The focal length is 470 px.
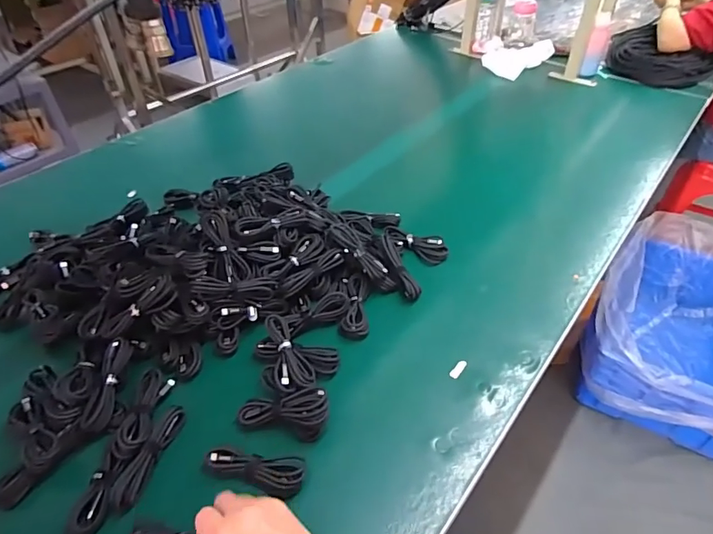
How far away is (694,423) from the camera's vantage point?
118.1cm

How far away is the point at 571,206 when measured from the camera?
149.0cm

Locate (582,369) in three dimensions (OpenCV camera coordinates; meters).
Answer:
(0.661, 0.299, 1.347)

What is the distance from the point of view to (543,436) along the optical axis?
1244mm

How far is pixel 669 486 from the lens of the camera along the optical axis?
123.3 centimetres

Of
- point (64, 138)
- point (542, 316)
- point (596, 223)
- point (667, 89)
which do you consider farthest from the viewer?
point (64, 138)

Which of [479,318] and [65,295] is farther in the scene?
[479,318]

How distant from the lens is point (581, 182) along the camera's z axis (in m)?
1.445

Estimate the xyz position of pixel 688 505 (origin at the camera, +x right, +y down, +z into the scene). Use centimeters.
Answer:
(87.4, 62.8, 120.6)

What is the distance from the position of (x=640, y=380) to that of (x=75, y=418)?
126.7 cm

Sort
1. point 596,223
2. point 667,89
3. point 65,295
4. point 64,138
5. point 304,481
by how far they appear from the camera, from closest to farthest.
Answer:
point 304,481
point 65,295
point 667,89
point 596,223
point 64,138

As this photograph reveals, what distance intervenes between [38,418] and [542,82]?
1.380 m

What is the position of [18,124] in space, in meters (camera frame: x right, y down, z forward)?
(-1.485, -0.625, 2.092)

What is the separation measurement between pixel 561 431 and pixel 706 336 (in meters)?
0.705

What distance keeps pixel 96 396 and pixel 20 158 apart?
1.962m

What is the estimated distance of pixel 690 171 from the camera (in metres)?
1.580

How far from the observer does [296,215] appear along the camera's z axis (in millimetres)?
705

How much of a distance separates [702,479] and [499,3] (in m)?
1.471

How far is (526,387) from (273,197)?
0.475 metres

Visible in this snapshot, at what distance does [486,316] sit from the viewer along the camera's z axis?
1.761 metres

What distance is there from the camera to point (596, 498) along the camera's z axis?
120.6 centimetres

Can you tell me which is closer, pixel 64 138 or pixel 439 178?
pixel 439 178

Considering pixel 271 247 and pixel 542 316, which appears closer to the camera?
pixel 271 247
